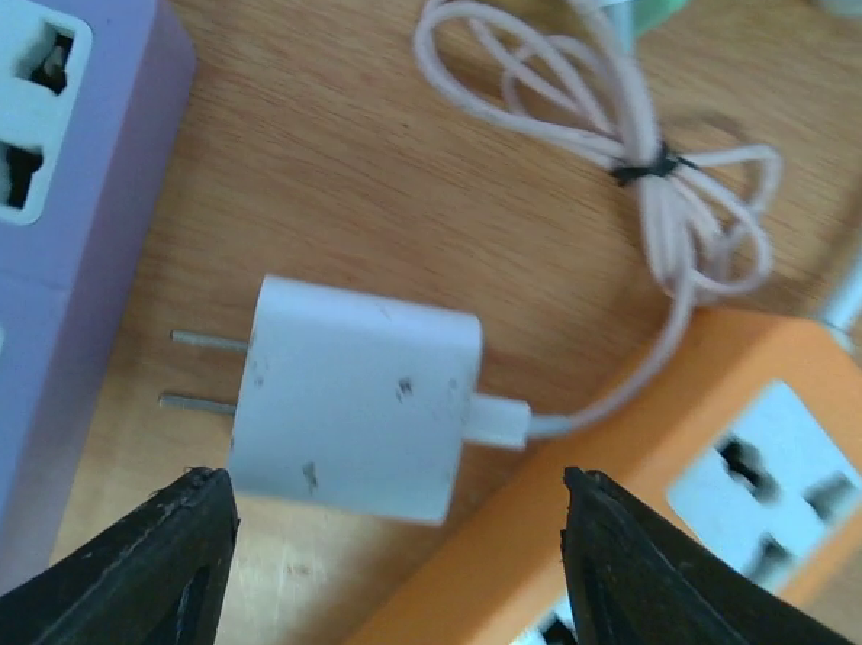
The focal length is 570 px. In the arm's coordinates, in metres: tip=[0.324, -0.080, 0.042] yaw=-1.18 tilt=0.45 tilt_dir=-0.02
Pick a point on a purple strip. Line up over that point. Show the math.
Purple strip: at (21, 248)
Where the gripper would land: (387, 482)
Offset right in the picture ≈ -0.060 m
Offset up in the picture ≈ 0.042 m
Picture right, in the arm's axes = (cos(yaw), sin(yaw)) = (cos(-1.18), sin(-1.18)) = (0.381, -0.925)
Picture up, in the arm's axes = (-sin(yaw), cos(yaw)) = (0.925, 0.381)
Move = offset right × picture right + offset up × picture up = -0.060 × (0.381, -0.925) + 0.042 × (0.925, 0.381) = (0.016, 0.072) m
Target = tip + move = (0.324, -0.080) + (0.016, 0.072) = (0.340, -0.008) m
Distance to move = √(0.016² + 0.072²) = 0.074 m
Lined up before moving (within 0.02 m)? 0.074 ≥ 0.02, so no
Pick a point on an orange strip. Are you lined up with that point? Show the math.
Orange strip: at (688, 509)
Where the gripper would land: (387, 482)
Offset right in the picture ≈ 0.059 m
Offset up in the picture ≈ -0.007 m
Picture right, in the arm's axes = (cos(yaw), sin(yaw)) = (cos(-1.18), sin(-1.18)) = (0.381, -0.925)
Picture up, in the arm's axes = (-sin(yaw), cos(yaw)) = (0.925, 0.381)
Move = offset right × picture right + offset up × picture up = 0.059 × (0.381, -0.925) + (-0.007) × (0.925, 0.381) = (0.016, -0.057) m
Target = tip + move = (0.324, -0.080) + (0.016, -0.057) = (0.340, -0.137) m
Distance to move = √(0.016² + (-0.057)²) = 0.059 m
Lined up (within 0.02 m)? 0.059 ≥ 0.02, so no
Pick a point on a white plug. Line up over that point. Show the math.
White plug: at (362, 419)
Where the gripper would land: (387, 482)
Offset right in the picture ≈ -0.005 m
Offset up in the picture ≈ 0.013 m
Picture right, in the arm's axes = (cos(yaw), sin(yaw)) = (cos(-1.18), sin(-1.18)) = (0.381, -0.925)
Picture up, in the arm's axes = (-sin(yaw), cos(yaw)) = (0.925, 0.381)
Move = offset right × picture right + offset up × picture up = -0.005 × (0.381, -0.925) + 0.013 × (0.925, 0.381) = (0.010, 0.010) m
Target = tip + move = (0.324, -0.080) + (0.010, 0.010) = (0.334, -0.070) m
Distance to move = √(0.010² + 0.010²) = 0.014 m
Lined up before moving (within 0.02 m)? 0.014 < 0.02, so yes
